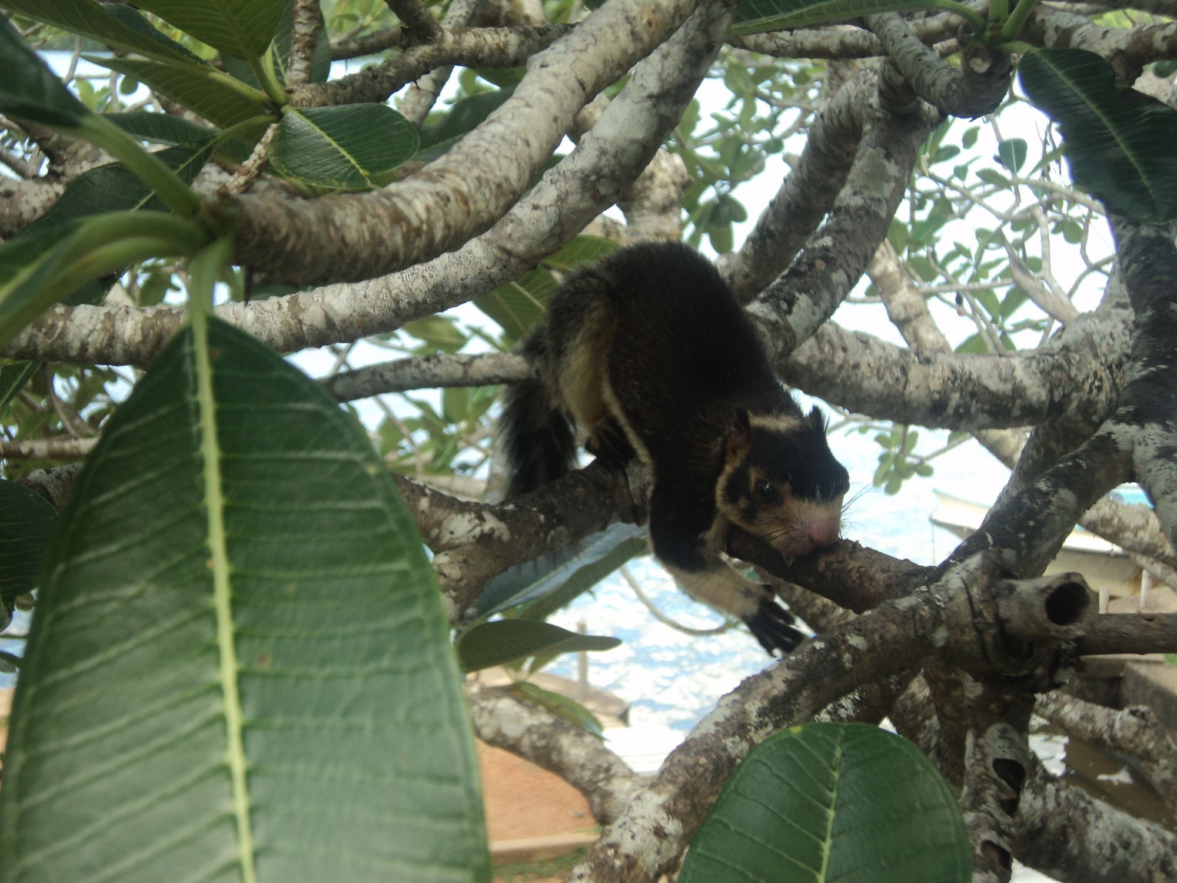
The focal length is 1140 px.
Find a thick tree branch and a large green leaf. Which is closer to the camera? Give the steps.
Thick tree branch: at (961, 378), depth ~ 88.5 cm
Large green leaf: at (117, 188), depth ~ 58.6 cm
Compare the depths: 58.6 < 88.5
Closer to the camera: large green leaf
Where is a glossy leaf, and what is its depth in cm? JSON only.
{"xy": [193, 88], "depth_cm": 63.4}
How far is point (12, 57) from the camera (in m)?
0.360
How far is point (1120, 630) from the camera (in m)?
0.511
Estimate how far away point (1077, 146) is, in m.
0.628
